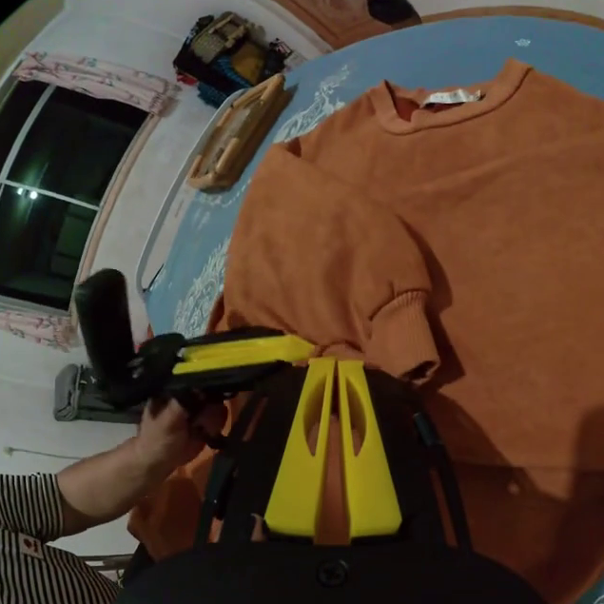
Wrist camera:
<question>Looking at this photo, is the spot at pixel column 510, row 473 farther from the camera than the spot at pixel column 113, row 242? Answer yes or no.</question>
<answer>No.</answer>
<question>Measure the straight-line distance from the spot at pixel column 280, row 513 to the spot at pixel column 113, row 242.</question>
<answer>3539mm.</answer>
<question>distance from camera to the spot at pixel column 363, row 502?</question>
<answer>53mm.</answer>
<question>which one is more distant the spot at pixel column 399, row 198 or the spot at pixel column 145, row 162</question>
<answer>The spot at pixel column 145, row 162.</answer>
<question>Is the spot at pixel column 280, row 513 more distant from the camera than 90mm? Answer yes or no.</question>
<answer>No.</answer>
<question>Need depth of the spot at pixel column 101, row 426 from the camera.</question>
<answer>2370mm.</answer>
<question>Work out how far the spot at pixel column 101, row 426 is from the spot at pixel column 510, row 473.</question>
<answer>3573mm.</answer>
